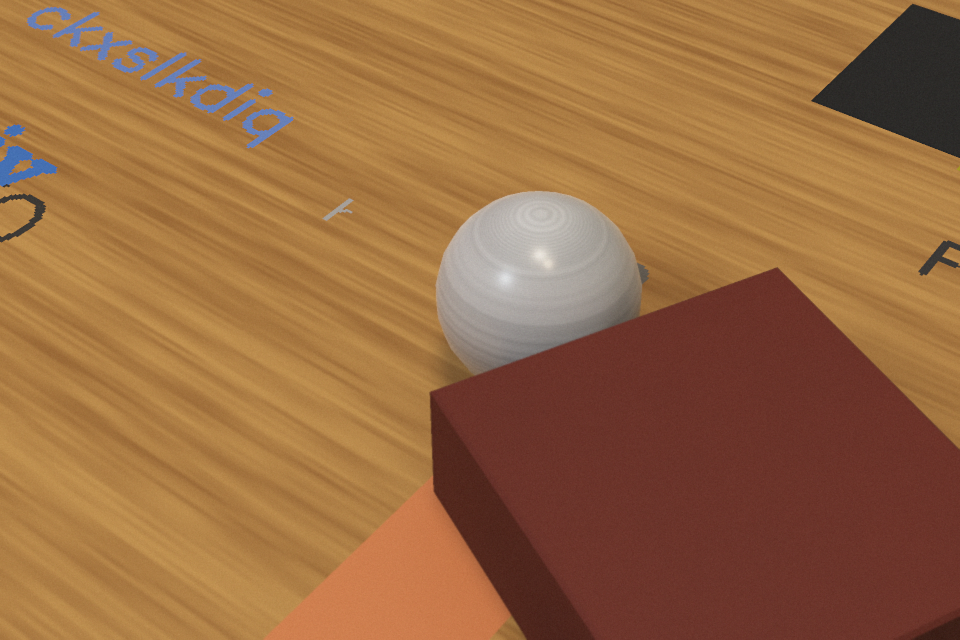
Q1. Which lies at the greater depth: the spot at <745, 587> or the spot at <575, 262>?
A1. spot at <575, 262>

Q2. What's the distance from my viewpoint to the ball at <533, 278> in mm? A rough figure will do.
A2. 267

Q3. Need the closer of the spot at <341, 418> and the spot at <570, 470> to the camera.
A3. spot at <570, 470>

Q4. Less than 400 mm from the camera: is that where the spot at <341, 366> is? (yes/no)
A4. yes

